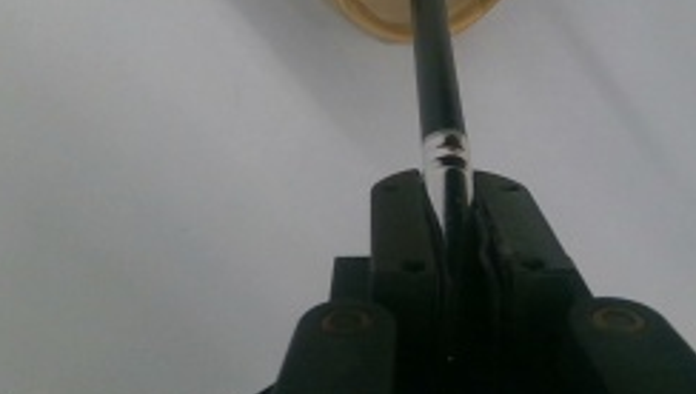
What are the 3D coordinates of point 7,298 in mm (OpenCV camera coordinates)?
(-153, 45, 290)

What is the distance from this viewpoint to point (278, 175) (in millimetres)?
275

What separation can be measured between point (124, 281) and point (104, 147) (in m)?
0.062

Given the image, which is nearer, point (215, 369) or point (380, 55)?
point (380, 55)

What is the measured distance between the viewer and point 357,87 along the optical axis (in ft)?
0.864

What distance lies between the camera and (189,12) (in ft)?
0.830

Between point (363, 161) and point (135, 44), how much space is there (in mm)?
106

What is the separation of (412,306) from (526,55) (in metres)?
0.208

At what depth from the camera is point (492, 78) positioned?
26.3 cm

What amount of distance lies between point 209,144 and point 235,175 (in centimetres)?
1.7

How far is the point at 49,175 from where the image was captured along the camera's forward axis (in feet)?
0.895

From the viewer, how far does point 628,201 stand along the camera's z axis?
281 millimetres

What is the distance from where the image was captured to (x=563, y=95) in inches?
10.46

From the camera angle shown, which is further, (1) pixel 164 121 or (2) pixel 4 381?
(2) pixel 4 381

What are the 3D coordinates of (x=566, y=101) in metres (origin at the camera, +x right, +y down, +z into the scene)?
(0.096, -0.042, 0.266)

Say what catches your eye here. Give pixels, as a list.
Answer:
- thin black pen (435, 41)

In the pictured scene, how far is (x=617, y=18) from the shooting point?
0.256 m

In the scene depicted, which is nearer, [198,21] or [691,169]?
[198,21]
